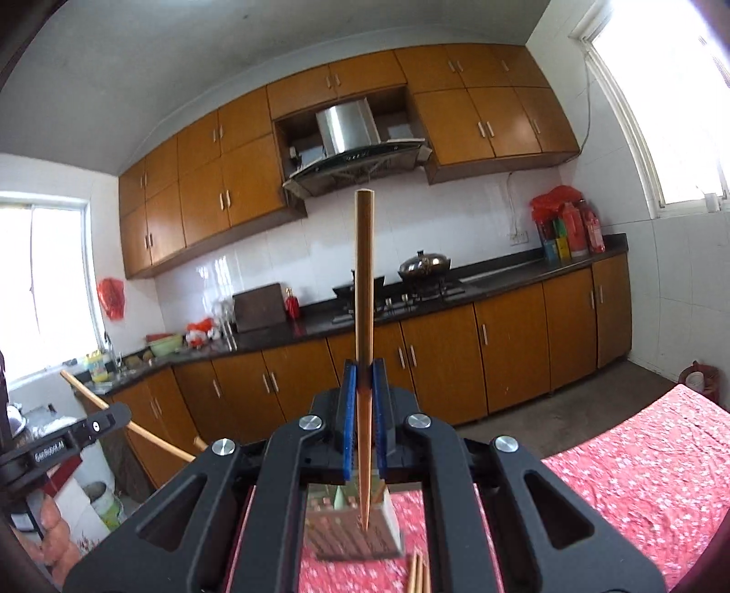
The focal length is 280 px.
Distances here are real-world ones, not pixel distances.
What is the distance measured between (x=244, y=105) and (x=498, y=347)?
2.240m

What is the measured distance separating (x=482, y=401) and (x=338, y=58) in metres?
2.469

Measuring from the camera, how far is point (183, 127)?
157.4 cm

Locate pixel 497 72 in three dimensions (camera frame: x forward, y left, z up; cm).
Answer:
(133.1, -93.1, 156.4)

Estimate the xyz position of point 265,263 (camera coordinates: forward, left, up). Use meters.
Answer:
(2.012, 0.742, 0.246)

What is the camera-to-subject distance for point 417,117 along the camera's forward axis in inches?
59.20

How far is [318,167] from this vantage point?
144.3cm

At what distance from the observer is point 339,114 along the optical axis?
1530mm

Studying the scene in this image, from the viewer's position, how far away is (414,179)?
1.847 meters

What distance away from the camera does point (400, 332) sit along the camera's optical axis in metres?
1.385

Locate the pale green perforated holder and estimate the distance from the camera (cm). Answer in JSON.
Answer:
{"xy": [356, 534], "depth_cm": 25.3}

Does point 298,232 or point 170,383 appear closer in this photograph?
point 170,383

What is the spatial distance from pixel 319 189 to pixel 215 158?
2.585 ft

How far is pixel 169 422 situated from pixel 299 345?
1.078m

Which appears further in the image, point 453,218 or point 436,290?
point 453,218

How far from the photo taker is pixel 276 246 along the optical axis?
199.0cm

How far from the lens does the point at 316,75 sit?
144.9 centimetres

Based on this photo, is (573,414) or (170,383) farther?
(170,383)
